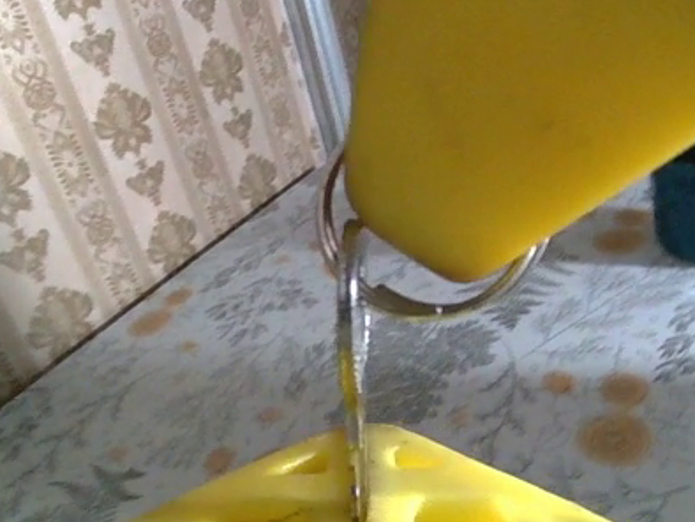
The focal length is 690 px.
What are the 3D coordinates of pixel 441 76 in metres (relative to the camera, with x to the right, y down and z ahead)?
(0.007, -0.014, 0.051)

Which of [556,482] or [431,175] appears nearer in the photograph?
[431,175]

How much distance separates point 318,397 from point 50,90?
0.356 m

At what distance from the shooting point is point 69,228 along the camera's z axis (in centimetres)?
61.7

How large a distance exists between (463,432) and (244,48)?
1.721 feet

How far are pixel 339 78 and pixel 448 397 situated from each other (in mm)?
518

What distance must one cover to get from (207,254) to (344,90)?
0.291 meters

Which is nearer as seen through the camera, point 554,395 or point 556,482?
point 556,482

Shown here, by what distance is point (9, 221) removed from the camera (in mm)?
571

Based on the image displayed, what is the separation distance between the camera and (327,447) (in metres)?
0.087

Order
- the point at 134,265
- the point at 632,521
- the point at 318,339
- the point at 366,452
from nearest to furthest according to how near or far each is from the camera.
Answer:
the point at 366,452 < the point at 632,521 < the point at 318,339 < the point at 134,265

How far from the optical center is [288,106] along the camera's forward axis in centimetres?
83.9

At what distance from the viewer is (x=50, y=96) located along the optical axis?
1.930 feet

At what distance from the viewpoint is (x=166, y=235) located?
2.314 feet

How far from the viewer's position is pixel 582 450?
38.7 centimetres

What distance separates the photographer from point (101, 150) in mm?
634

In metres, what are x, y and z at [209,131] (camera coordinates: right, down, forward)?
(-0.150, -0.141, 0.739)

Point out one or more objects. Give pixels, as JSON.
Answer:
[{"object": "key ring", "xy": [436, 297]}]
